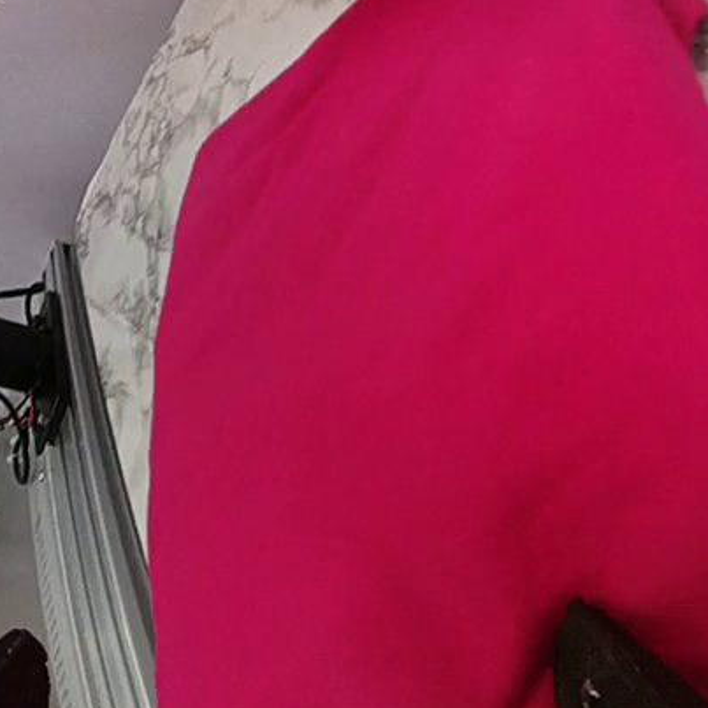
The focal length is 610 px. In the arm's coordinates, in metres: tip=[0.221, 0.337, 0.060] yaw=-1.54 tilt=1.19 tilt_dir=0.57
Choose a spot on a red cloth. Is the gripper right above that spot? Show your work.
Red cloth: pixel (494, 364)
Where the gripper would land: (438, 656)
Error right in the picture ≈ 0.022 m
Error up in the picture ≈ 0.059 m
Picture right, in the arm's axes = (cos(yaw), sin(yaw)) = (cos(-1.54), sin(-1.54)) = (0.031, -1.000)
Picture up, in the arm's axes = (-sin(yaw), cos(yaw)) = (1.000, 0.031)
Move = error right × picture right + error up × picture up = 0.022 × (0.031, -1.000) + 0.059 × (1.000, 0.031) = (0.060, -0.020) m
Target = tip + move = (0.221, 0.337) + (0.060, -0.020) = (0.281, 0.317) m
Distance to move = √(0.060² + (-0.020)²) = 0.063 m
Lined up (within 0.02 m)? 0.063 ≥ 0.02, so no
